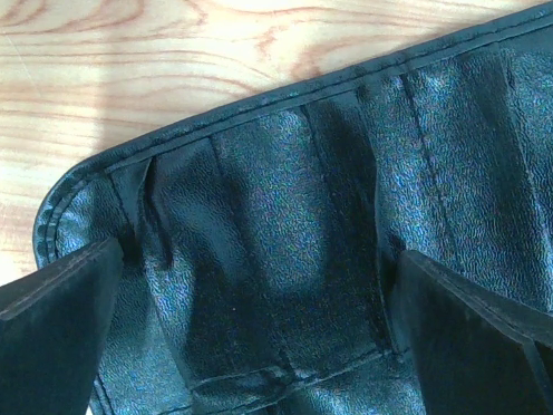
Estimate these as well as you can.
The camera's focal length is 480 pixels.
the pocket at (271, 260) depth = 6 inches
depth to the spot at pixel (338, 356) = 6 inches
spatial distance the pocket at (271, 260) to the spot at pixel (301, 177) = 1 inch
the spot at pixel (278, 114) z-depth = 6 inches
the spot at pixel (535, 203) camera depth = 6 inches
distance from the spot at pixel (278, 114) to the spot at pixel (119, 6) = 2 inches
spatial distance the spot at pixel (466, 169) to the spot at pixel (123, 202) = 4 inches
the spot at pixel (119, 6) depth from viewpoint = 6 inches
